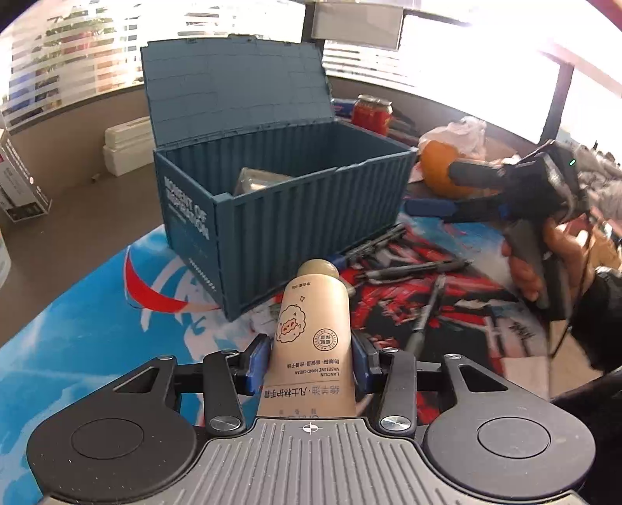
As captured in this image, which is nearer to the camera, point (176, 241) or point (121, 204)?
point (176, 241)

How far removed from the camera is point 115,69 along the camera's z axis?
296 millimetres

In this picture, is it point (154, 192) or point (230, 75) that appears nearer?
point (230, 75)

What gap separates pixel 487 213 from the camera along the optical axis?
0.256 m

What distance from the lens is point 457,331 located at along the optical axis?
0.698ft

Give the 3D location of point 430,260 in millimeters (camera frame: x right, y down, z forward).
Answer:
(122, -8, 282)

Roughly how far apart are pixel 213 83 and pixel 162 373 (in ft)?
0.769

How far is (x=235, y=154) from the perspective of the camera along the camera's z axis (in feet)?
0.790

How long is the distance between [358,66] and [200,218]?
673 millimetres

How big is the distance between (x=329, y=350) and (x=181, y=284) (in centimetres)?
15.0

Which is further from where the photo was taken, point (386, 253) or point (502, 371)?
point (386, 253)

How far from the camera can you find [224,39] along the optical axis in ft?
0.652

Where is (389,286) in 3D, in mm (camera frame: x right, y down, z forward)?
(67, 16, 245)

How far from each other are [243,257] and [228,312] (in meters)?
0.044

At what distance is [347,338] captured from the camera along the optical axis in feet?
0.407

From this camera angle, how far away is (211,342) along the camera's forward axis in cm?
18.1

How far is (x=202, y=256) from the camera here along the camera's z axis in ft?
0.611
